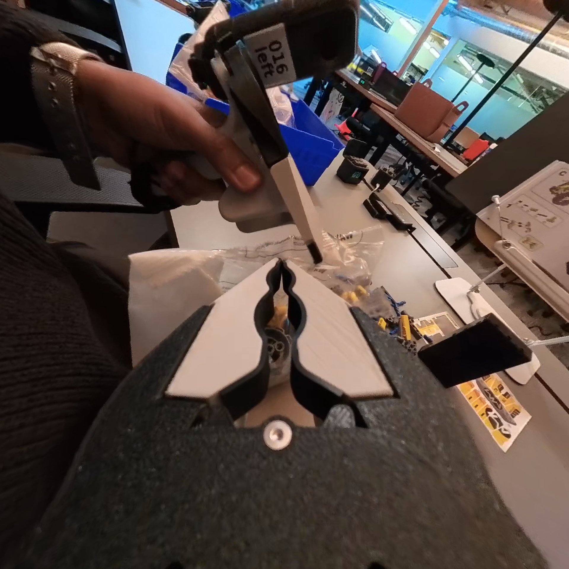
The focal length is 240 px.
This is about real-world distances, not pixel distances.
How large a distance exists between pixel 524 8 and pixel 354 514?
836.2 cm

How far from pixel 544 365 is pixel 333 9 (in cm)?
70.6

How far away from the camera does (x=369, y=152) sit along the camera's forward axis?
3.38 meters

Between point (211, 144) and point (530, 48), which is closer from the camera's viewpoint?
point (211, 144)

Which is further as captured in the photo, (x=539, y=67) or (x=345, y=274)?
(x=539, y=67)

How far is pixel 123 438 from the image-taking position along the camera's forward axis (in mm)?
55

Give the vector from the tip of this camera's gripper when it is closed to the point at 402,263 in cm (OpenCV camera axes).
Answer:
(25.2, -3.0, 35.7)

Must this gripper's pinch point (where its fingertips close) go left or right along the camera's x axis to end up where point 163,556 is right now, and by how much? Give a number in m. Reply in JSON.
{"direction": "left", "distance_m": 0.019}

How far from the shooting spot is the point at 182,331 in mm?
84

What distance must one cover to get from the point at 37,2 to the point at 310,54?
1.62 meters

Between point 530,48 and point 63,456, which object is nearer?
point 63,456

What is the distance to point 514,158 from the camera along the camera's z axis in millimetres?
412

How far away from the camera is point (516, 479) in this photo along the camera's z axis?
0.28 metres

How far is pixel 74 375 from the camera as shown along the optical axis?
13.3 centimetres

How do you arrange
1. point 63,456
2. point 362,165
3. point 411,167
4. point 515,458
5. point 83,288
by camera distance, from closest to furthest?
point 63,456
point 83,288
point 515,458
point 362,165
point 411,167

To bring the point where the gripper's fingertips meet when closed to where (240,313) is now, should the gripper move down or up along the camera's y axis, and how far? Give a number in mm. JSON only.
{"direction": "down", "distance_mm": 26}

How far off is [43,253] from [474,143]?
519.3cm

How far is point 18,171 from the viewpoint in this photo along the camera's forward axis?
0.29m

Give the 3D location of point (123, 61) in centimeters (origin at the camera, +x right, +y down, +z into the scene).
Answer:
(-46.3, -63.9, 68.5)

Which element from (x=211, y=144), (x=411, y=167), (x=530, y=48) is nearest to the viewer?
(x=211, y=144)

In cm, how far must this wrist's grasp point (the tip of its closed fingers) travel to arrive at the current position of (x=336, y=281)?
3.8

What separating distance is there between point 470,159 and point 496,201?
14.919 ft

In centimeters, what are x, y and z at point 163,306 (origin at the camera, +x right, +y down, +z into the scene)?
(-7.1, 1.3, 14.0)

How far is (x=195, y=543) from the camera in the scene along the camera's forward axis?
0.04 meters

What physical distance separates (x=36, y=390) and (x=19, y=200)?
0.928ft

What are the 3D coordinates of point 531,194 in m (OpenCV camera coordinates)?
(0.401, -0.146, 0.388)

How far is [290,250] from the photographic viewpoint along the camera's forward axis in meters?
0.16
